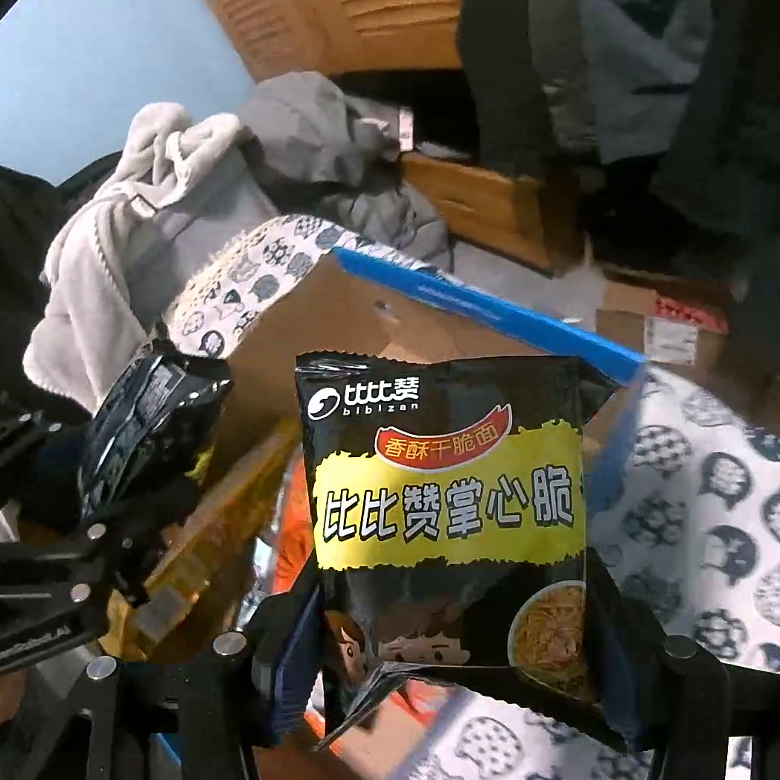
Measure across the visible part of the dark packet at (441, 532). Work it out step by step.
Physical span: about 5.9 cm
Endpoints: (315, 544), (584, 519)
Apparent span = sqrt((584 - 315)^2 + (544 - 519)^2) = 270 px
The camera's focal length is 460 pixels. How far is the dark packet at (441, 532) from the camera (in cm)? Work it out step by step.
Distance = focal length * physical span / apparent span = 460 * 5.9 / 270 = 10.1 cm
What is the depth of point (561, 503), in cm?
9.2
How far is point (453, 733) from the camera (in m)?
0.242
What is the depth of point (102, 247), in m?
0.339
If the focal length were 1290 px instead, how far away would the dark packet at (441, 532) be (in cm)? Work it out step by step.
Distance = focal length * physical span / apparent span = 1290 * 5.9 / 270 = 28.2 cm
